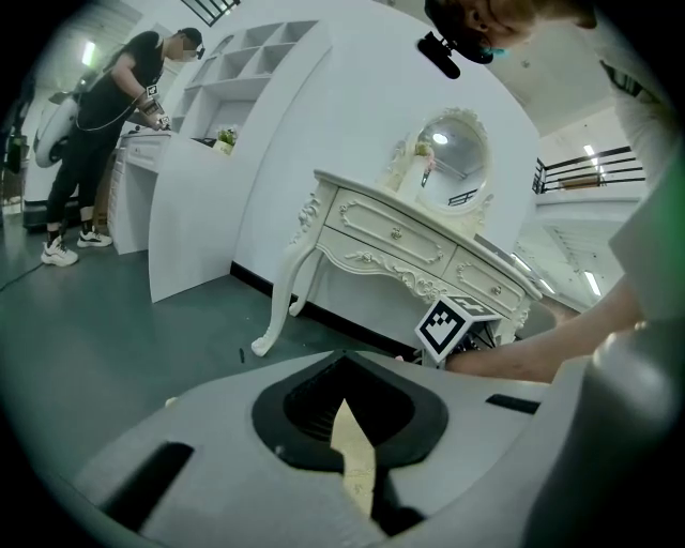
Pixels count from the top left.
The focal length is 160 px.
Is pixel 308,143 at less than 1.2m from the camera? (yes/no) yes
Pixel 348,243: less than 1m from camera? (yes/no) yes
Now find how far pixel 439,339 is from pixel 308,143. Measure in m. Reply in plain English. The distance from pixel 308,143 to pixel 439,339 is 1.073m.
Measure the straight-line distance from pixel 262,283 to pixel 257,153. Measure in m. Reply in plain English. The actual distance between pixel 262,283 and pixel 257,153 is close to 0.817m.
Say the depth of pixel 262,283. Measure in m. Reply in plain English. From where the picture was taken, pixel 262,283 is about 1.017m away.
